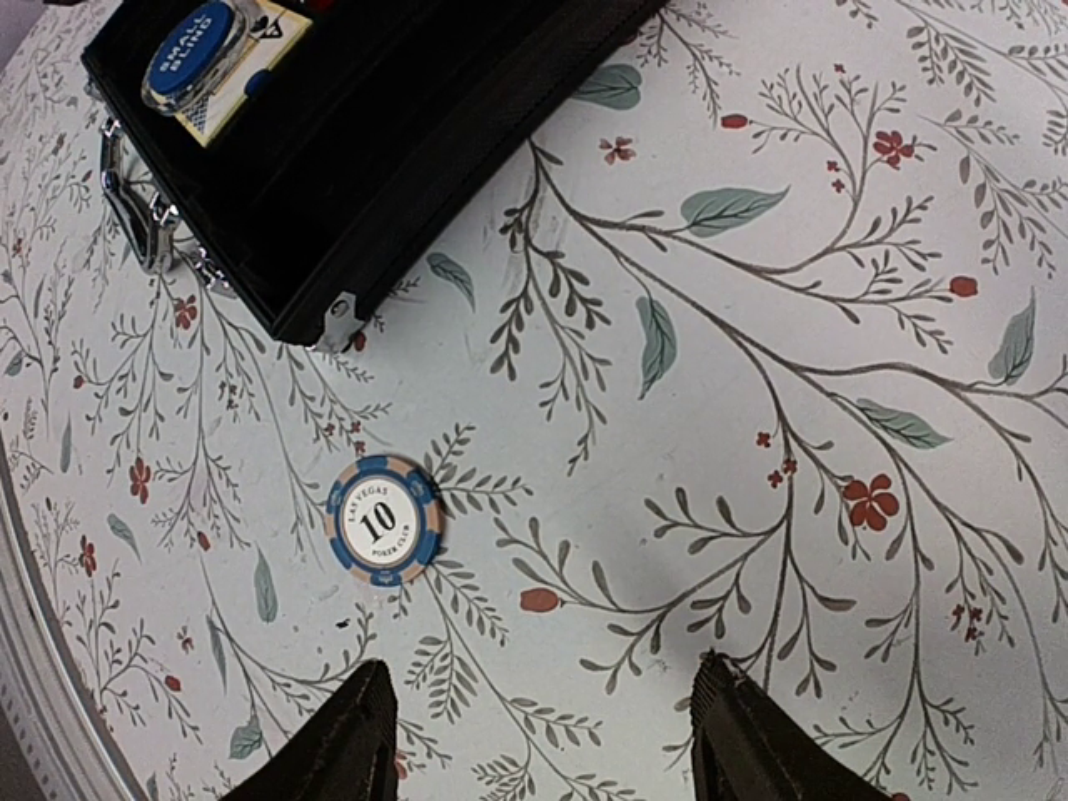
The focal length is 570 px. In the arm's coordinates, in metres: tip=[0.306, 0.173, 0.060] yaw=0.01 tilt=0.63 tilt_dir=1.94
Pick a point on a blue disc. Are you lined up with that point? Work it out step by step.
Blue disc: pixel (187, 54)
Spot straight below the gripper: (594, 618)
Gap right in the picture ≈ -0.151 m
Gap up in the picture ≈ 0.208 m
Picture right, in the arm's axes = (cos(yaw), sin(yaw)) = (cos(0.01), sin(0.01)) = (1.000, 0.010)
Picture up, in the arm's axes = (-sin(yaw), cos(yaw)) = (-0.010, 1.000)
Move = gap right × picture right + gap up × picture up = -0.151 × (1.000, 0.010) + 0.208 × (-0.010, 1.000) = (-0.153, 0.206) m
New position = tip + move = (0.306, 0.173) + (-0.153, 0.206) = (0.153, 0.379) m
Length of the move = √((-0.153)² + 0.206²) = 0.257 m
Lined up (within 0.02 m)? 0.257 ≥ 0.02, so no
